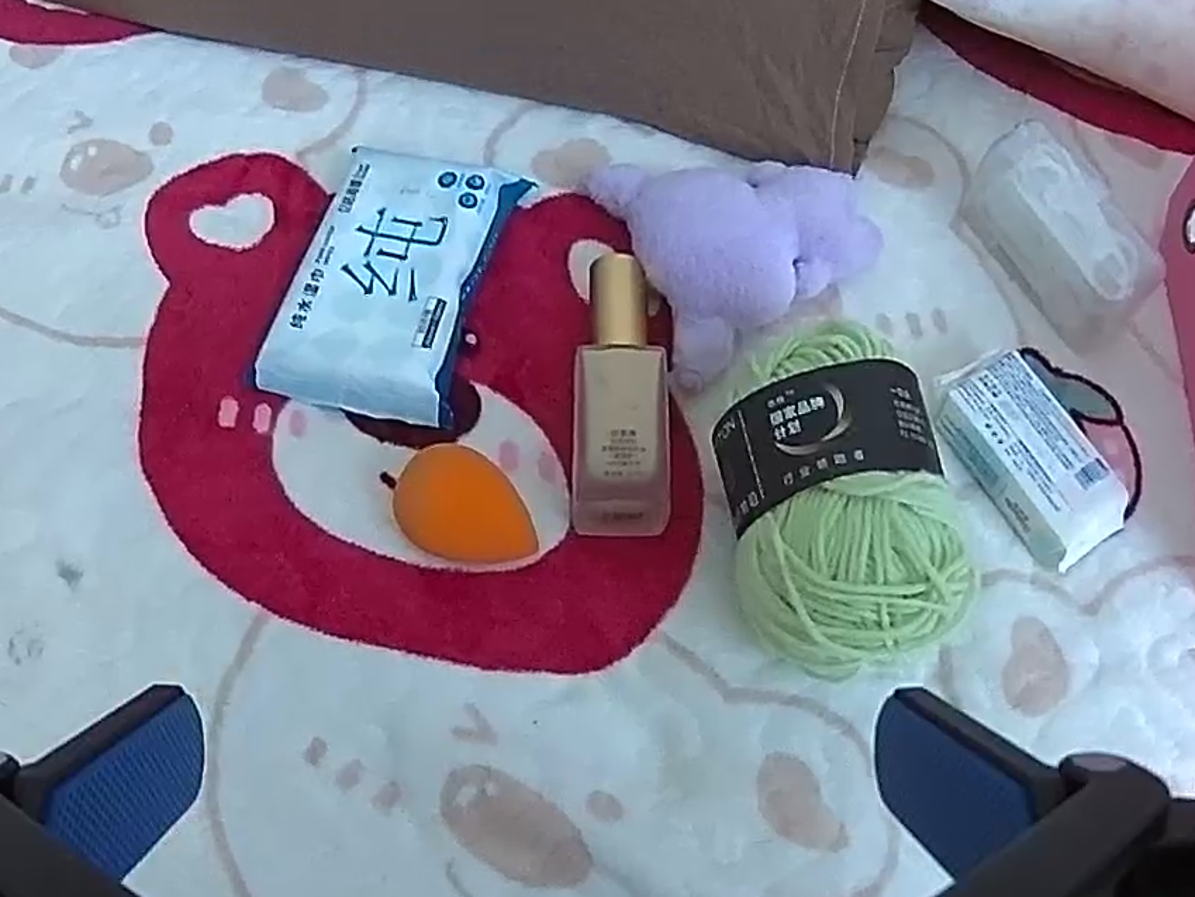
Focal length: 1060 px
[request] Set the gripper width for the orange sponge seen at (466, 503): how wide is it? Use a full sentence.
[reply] To grasp the orange sponge seen at (466, 503), the gripper must open about 4.6 cm.
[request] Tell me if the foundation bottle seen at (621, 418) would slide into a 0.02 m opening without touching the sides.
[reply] No
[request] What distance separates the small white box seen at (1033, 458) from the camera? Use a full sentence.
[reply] From the viewpoint of this photo, the small white box seen at (1033, 458) is 37.4 cm away.
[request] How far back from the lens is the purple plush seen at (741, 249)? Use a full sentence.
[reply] The purple plush seen at (741, 249) has a depth from the camera of 40.0 cm.
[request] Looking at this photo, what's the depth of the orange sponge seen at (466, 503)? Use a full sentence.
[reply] From the viewpoint of this photo, the orange sponge seen at (466, 503) is 36.6 cm away.
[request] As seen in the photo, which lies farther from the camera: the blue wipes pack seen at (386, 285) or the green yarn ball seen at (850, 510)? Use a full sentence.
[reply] When the blue wipes pack seen at (386, 285) and the green yarn ball seen at (850, 510) are compared by camera distance, the farther is the blue wipes pack.
